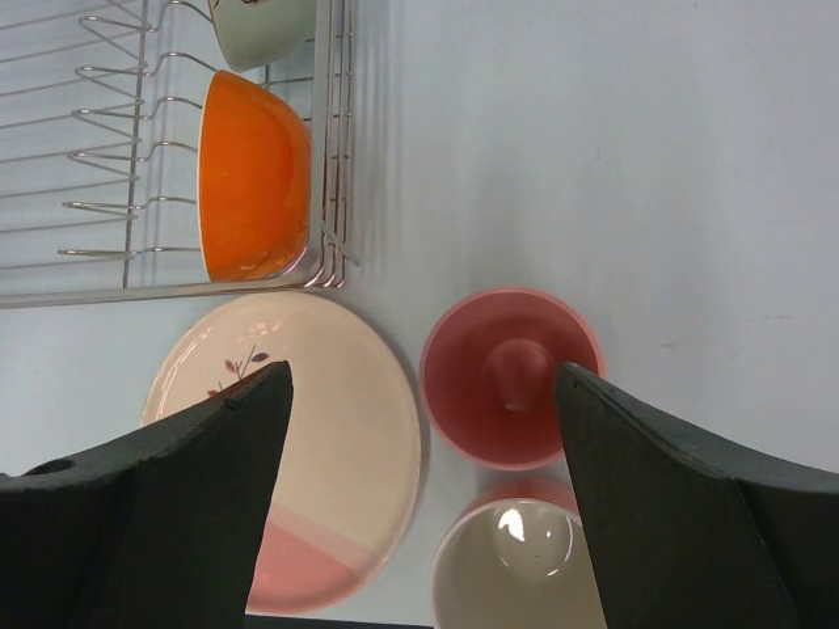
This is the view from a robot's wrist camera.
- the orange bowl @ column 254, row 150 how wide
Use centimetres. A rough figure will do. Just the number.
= 5
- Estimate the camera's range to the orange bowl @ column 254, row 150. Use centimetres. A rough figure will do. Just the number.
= 24
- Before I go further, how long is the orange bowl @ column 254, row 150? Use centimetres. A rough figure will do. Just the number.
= 10
